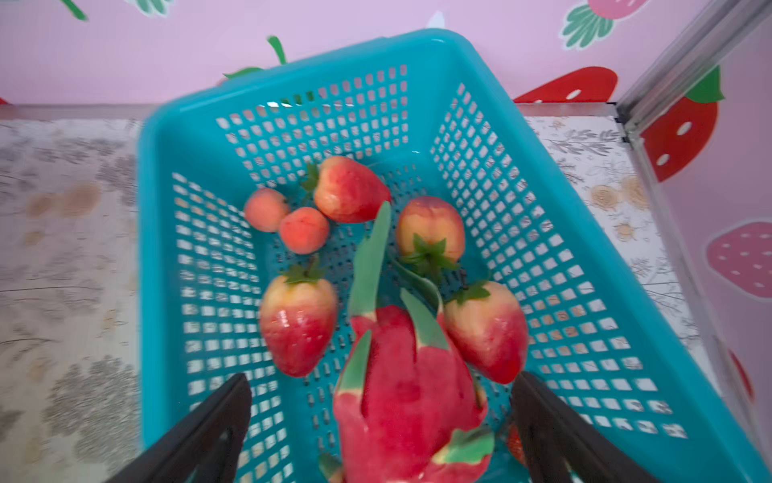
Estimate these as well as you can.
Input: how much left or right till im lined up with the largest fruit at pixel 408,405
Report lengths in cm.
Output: Estimate: 1.5 cm to the right.
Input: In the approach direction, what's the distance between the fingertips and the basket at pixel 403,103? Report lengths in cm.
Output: Still 22.6 cm.
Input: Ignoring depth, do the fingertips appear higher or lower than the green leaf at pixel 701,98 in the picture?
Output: In the picture, the fingertips appear lower than the green leaf at pixel 701,98.
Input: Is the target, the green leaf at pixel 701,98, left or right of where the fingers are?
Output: Right!
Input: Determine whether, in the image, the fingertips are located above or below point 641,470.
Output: The fingertips appear above point 641,470 in the image.
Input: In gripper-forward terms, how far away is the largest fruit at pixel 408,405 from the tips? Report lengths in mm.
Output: 24 mm in the pointing direction.
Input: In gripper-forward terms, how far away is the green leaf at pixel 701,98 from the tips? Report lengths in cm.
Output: Looks like 26.0 cm.
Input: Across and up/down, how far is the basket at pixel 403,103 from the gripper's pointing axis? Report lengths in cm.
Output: The sideways and vertical offset from the gripper's axis to the basket at pixel 403,103 is 2.4 cm to the right and 7.7 cm up.
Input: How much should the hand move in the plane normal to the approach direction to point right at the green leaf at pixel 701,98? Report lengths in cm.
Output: Move the gripper 35.2 cm to the right and 8.0 cm up.
